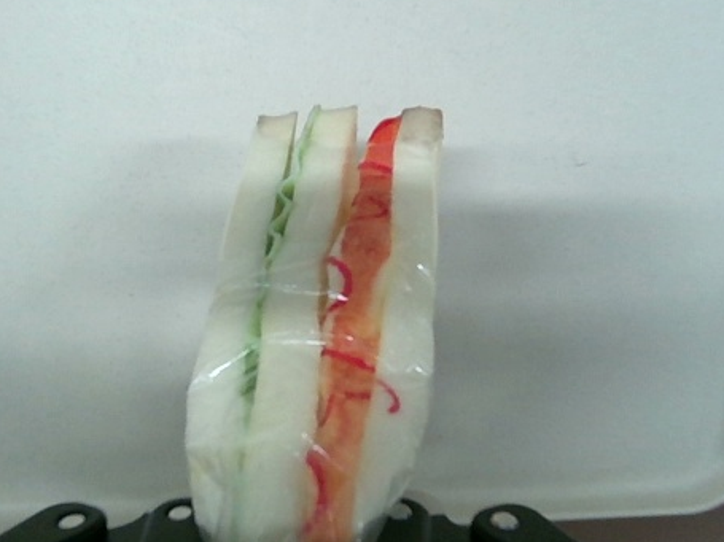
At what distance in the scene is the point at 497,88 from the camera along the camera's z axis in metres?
0.238

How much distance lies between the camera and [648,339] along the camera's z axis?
0.897 ft

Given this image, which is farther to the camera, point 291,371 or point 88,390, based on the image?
point 88,390

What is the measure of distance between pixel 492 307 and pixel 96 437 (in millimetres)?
176

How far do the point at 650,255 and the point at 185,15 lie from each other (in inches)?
8.24

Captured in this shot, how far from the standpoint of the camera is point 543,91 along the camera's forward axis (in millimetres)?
240

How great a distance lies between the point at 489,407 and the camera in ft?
0.898

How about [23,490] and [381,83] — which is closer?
[381,83]

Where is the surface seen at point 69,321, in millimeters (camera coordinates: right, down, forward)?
(-117, 20, 245)

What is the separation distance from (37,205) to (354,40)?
0.135m

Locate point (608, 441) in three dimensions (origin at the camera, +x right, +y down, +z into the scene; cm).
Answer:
(11.3, 7.8, 28.5)

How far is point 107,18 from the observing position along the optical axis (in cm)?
21.7

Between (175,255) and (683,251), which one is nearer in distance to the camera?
(175,255)

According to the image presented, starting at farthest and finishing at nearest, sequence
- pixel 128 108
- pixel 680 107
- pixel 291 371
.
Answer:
pixel 680 107
pixel 128 108
pixel 291 371

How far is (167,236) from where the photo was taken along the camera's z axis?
240mm

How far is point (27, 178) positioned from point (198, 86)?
73 millimetres

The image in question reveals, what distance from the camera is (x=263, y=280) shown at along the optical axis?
120 mm

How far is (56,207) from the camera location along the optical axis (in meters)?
0.233

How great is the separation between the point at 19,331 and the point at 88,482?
0.072 m

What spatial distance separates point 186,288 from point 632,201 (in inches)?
7.32

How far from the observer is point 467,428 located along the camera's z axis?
27.5 cm

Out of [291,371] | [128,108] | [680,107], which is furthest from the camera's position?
[680,107]

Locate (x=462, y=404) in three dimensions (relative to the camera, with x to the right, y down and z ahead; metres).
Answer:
(0.044, 0.059, 0.272)
